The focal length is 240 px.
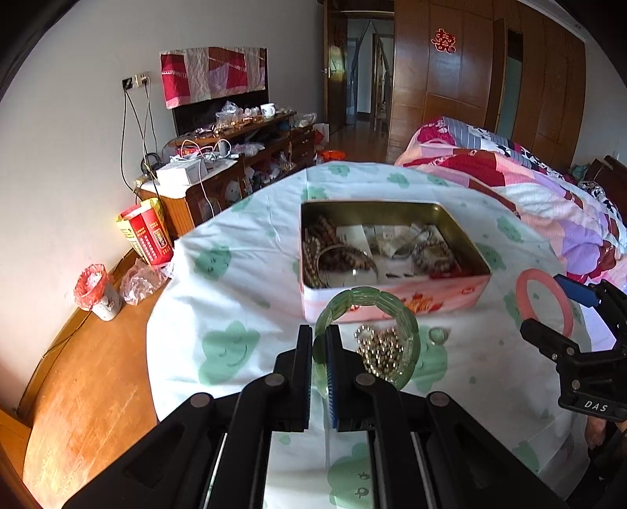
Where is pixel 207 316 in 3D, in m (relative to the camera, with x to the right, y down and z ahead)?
(-0.103, 0.044, 0.209)

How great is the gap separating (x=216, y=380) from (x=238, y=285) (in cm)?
10.6

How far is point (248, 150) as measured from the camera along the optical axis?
1.25m

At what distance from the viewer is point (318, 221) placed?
30.4cm

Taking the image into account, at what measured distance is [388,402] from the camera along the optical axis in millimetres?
62

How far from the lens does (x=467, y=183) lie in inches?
21.24

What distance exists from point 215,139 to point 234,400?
51.59 inches

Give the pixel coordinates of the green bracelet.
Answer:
(368,336)

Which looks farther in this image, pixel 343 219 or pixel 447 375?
pixel 343 219

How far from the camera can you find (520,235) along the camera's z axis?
1.047 ft

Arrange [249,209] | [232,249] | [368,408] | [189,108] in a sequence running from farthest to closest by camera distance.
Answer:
[189,108] > [249,209] > [232,249] > [368,408]

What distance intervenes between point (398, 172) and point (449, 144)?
85.4 cm

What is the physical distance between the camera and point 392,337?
0.20 m

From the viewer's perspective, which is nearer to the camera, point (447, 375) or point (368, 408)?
point (368, 408)

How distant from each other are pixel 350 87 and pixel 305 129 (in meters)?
2.60

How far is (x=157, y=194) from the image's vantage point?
3.295 ft

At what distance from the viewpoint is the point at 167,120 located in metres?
1.01

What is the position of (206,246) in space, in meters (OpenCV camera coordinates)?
(-0.142, -0.029, 0.289)
